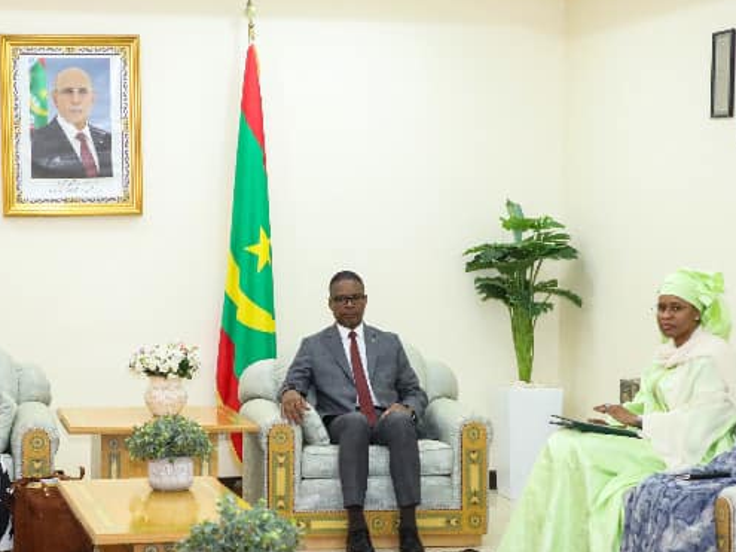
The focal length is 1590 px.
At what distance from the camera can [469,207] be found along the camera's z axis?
936 cm

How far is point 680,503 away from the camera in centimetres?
575

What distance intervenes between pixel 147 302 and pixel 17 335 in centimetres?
75

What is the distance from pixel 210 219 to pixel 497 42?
1.99 meters

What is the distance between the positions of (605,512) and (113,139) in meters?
3.81

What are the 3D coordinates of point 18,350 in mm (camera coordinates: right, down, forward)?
(-1924, 408, 8651)

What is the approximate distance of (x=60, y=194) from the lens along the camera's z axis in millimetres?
8681

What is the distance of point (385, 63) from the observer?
362 inches

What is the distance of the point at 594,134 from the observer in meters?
9.13

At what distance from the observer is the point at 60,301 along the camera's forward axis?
8714mm

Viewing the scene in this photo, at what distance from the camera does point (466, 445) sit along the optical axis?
298 inches

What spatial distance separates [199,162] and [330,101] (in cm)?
84

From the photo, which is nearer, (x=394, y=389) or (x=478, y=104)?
(x=394, y=389)

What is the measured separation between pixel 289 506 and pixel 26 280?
88.3 inches

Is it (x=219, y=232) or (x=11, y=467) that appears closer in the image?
(x=11, y=467)

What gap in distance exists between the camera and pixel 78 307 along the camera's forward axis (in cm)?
874

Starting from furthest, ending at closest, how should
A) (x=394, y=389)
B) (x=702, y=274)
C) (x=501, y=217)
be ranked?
(x=501, y=217), (x=394, y=389), (x=702, y=274)

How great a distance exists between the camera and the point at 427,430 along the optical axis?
25.9ft

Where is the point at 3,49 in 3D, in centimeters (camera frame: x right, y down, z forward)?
(-197, -122, 854)

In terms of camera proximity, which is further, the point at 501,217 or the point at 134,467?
the point at 501,217

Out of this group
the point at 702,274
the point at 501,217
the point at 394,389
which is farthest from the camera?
the point at 501,217

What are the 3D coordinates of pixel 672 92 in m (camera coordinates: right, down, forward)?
(1.55, -0.93, 8.26)

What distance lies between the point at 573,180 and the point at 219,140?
6.85 ft
